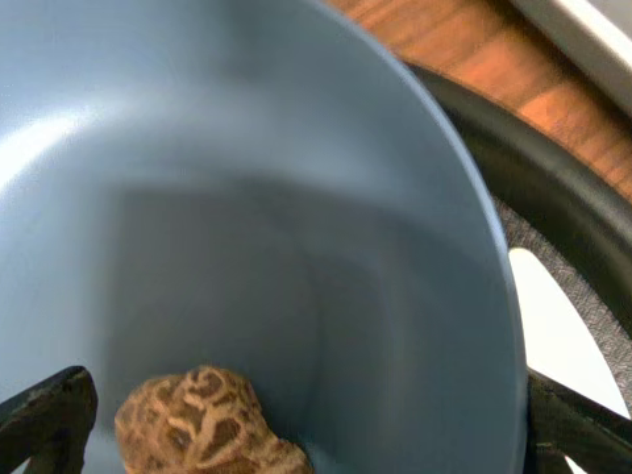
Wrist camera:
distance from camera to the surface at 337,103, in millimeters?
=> approximately 118 millimeters
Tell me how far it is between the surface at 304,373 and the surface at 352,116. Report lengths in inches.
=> approximately 3.0 inches
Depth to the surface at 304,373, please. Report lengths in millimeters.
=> approximately 132 millimeters
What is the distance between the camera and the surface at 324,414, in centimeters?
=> approximately 12.7 centimeters
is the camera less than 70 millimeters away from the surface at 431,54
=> no
